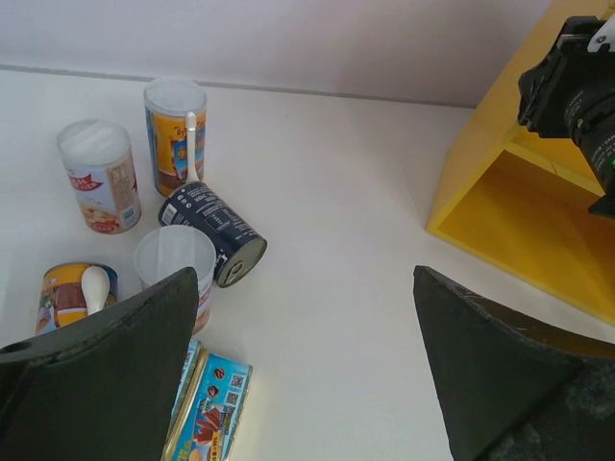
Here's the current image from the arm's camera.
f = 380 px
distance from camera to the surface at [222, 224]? It's 406 millimeters away.
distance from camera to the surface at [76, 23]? It's 565 millimeters away.
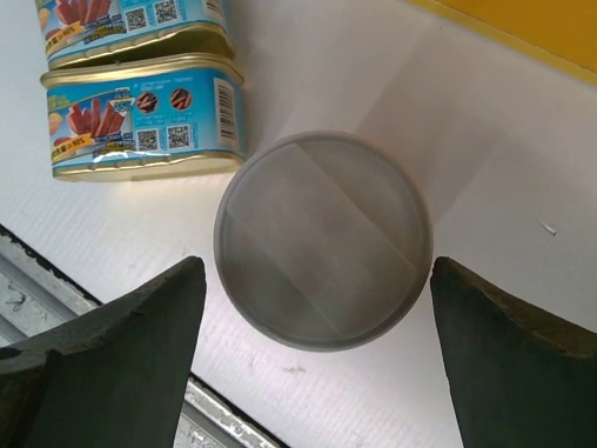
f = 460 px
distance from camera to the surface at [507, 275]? It's 240 millimeters away.
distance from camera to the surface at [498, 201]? It's 243 millimeters away.
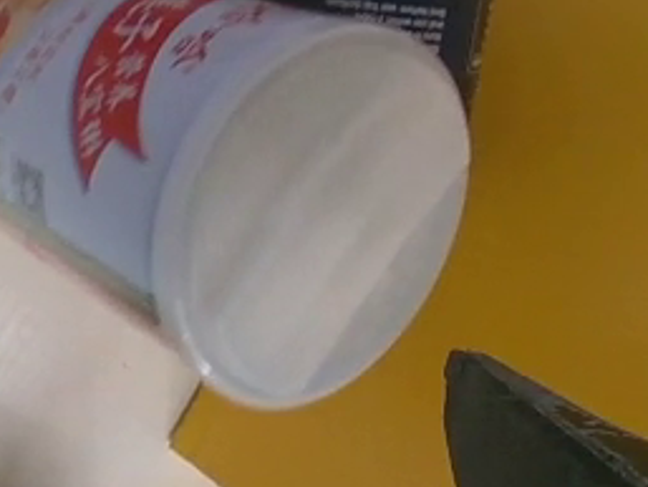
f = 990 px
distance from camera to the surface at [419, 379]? It's 285 millimeters away.
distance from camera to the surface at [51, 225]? It's 173 millimeters away.
